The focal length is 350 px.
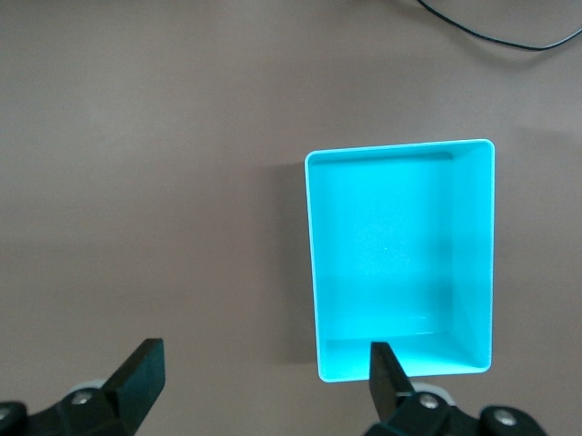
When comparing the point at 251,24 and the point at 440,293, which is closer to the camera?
the point at 251,24

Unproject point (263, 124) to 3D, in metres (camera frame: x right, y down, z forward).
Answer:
(-0.046, -0.145, 0.537)

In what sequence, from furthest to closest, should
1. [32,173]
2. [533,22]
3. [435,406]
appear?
[32,173] → [533,22] → [435,406]

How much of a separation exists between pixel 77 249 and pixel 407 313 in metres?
0.551

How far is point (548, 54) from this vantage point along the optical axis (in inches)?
20.39

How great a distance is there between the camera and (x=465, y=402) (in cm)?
60.3

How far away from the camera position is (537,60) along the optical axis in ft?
1.704

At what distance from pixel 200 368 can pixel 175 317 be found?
0.325 feet

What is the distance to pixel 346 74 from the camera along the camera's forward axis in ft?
1.723

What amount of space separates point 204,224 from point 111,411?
1.525 ft

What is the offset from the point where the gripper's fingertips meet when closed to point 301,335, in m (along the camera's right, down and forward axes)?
(0.025, 0.135, 0.424)

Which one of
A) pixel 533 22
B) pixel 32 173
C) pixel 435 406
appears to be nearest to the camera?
pixel 435 406

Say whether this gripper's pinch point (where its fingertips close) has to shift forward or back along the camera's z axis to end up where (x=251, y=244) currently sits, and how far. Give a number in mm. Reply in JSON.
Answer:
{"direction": "forward", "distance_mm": 401}

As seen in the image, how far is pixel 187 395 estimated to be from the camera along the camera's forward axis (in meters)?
0.606

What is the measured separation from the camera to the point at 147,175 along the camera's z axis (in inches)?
21.67

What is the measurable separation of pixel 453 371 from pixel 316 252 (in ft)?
0.847

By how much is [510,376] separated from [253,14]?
71.9cm

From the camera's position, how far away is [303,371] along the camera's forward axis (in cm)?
59.8

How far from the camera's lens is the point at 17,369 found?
1.972ft

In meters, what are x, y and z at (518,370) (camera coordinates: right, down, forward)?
(0.383, 0.257, 0.592)

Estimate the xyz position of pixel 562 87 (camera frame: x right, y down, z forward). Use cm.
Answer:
(40.5, -19.9, 52.4)

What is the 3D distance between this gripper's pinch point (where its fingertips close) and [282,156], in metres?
0.411

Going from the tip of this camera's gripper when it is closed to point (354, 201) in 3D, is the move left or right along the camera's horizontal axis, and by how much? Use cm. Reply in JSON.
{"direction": "right", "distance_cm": 10.6}

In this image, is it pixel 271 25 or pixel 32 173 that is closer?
pixel 271 25

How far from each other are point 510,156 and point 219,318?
0.530 meters

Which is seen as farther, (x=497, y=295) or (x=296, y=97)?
(x=497, y=295)

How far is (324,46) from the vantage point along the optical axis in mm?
520
